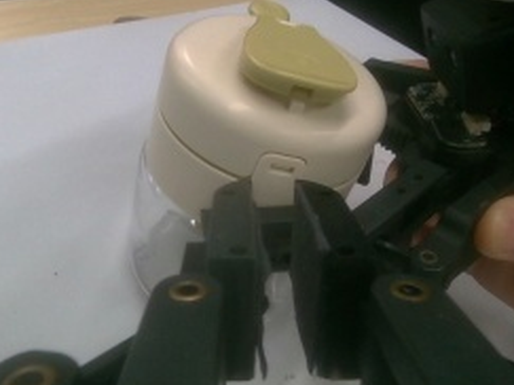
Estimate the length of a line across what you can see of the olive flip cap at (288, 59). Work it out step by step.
Actual span ≈ 3.5 cm
Edges: (248, 32), (340, 96)
Apparent span = √((340 - 248)² + (96 - 32)²) = 112 px
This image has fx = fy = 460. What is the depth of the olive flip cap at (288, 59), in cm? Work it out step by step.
Distance from the camera = focal length · actual span / apparent span = 460 · 3.5 / 112 = 14.4 cm
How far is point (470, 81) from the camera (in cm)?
14.3
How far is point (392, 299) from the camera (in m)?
0.069
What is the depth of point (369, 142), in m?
0.144
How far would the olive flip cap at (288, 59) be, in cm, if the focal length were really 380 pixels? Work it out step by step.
Distance from the camera = focal length · actual span / apparent span = 380 · 3.5 / 112 = 11.9 cm
